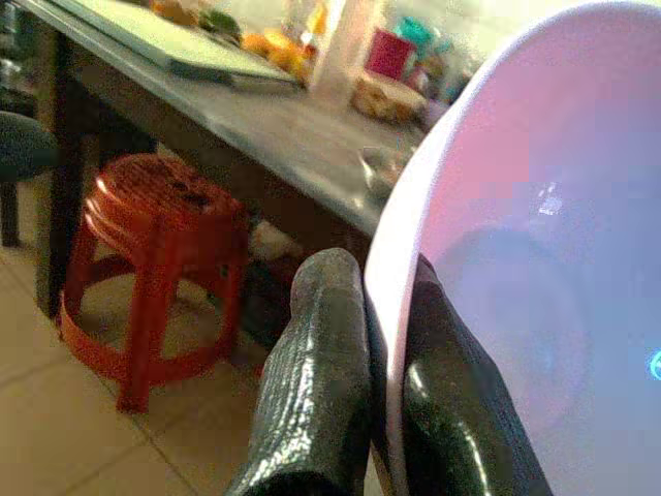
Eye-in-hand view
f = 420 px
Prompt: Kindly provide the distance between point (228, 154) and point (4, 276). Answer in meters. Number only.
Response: 0.982

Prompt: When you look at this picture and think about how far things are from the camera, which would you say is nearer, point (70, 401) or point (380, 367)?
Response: point (380, 367)

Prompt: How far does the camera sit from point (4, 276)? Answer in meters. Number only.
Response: 1.094

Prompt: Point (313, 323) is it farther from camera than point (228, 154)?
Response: no

